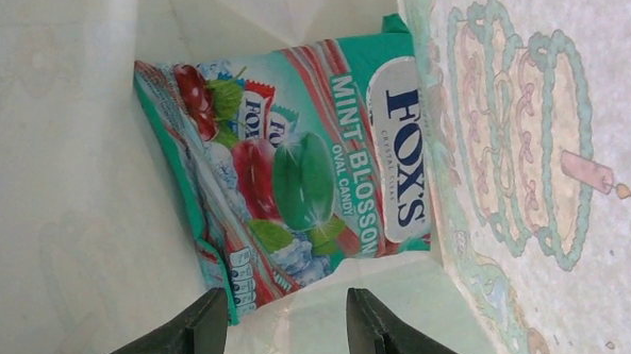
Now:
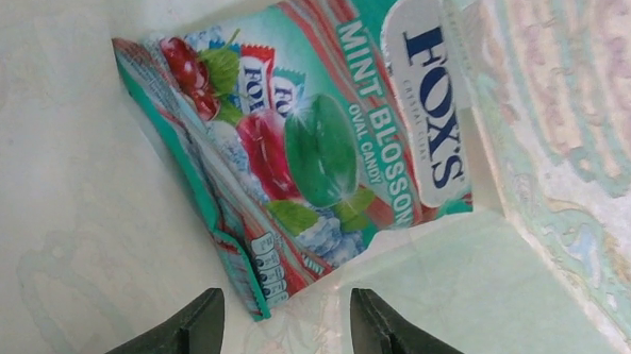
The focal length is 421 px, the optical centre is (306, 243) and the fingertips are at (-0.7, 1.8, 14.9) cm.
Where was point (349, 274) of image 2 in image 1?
[300, 300]
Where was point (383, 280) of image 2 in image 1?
[331, 310]
